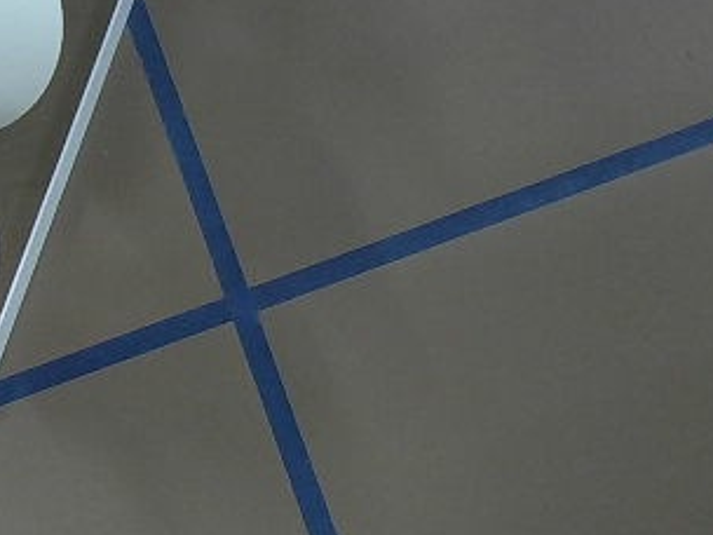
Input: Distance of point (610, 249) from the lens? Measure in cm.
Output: 43.2 cm.
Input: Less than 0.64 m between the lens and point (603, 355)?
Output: Yes.
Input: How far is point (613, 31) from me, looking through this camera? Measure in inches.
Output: 17.7 in.
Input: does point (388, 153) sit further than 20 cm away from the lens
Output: Yes.
